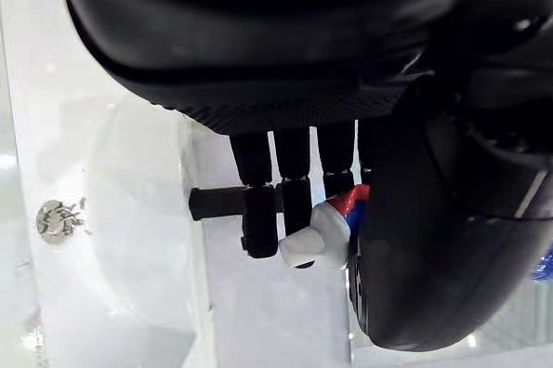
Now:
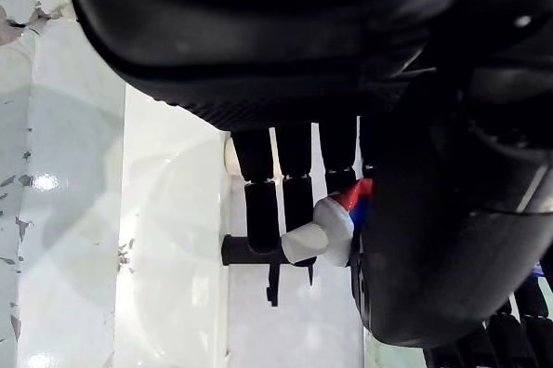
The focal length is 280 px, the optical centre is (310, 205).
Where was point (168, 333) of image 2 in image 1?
[141, 293]
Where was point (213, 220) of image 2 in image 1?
[174, 172]
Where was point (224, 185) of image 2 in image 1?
[184, 132]
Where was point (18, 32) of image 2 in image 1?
out of view
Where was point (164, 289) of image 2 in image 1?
[130, 249]
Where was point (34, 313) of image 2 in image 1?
out of view
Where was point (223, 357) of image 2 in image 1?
[207, 312]
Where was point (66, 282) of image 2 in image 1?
out of view
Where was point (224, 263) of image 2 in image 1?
[194, 218]
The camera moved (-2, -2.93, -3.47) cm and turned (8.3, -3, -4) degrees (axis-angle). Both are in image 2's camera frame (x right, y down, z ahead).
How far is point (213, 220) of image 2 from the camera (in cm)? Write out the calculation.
Match in image 1: (174, 172)
Lens distortion: small
Without the rotation = (174, 172) rotated by (-8.3, 3, 4) degrees = (194, 204)
Parallax in x = 194 − 213 = -19 px
Pixels from centre = 194 − 310 = -116 px
Depth = (focal length × move right − pixels from centre × move ahead) / parallax = (280 × (-2) − (-116) × (-3.47)) / (-19) = (-560 − 402.52) / (-19) = -962.52 / (-19) = 50.7 cm
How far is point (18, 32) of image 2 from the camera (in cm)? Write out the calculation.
Match in image 1: out of view, so can't triangulate
Estimated depth ≈ 12.6 cm
